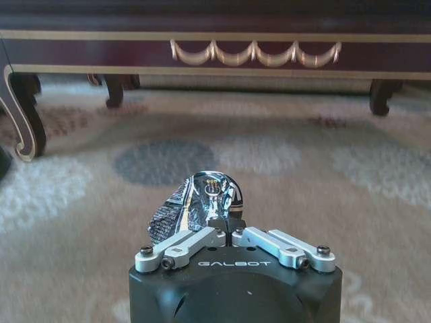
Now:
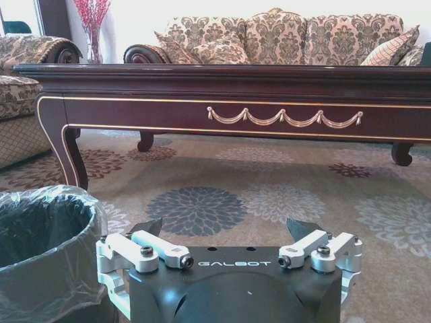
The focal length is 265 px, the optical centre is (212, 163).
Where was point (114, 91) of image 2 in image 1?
[60, 24]
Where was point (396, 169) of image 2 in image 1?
[374, 120]
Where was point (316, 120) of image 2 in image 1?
[290, 57]
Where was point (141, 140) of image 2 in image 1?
[110, 97]
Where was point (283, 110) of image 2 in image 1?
[255, 45]
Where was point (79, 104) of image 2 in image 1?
[20, 42]
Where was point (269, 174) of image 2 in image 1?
[245, 126]
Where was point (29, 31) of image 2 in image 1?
out of view
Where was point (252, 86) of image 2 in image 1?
[219, 15]
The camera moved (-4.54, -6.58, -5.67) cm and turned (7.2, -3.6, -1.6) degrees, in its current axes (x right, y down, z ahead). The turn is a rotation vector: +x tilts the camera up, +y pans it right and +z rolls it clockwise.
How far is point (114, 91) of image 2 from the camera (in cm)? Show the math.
In image 1: (60, 24)
Lens distortion: small
Without the rotation = (60, 24) rotated by (-7.2, 3.6, 1.6) degrees = (92, 64)
Parallax in y = 64 - 91 = -27 px
Pixels from centre = 64 - 163 = -99 px
Depth = (focal length * move down - pixels from centre * move ahead) / parallax = (265 * (-6.58) - (-99) * (-5.67)) / (-27) = (-1743.7 - 561.33) / (-27) = -2305.03 / (-27) = 85.4 cm
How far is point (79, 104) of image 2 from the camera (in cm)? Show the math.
In image 1: (20, 42)
Lens distortion: small
Without the rotation = (20, 42) rotated by (-7.2, 3.6, 1.6) degrees = (55, 80)
Parallax in x = 55 - 79 = -24 px
Pixels from centre = 55 - 212 = -157 px
Depth = (focal length * move right - pixels from centre * move ahead) / parallax = (265 * (-4.54) - (-157) * (-5.67)) / (-24) = (-1203.1 - 890.19) / (-24) = -2093.29 / (-24) = 87.2 cm
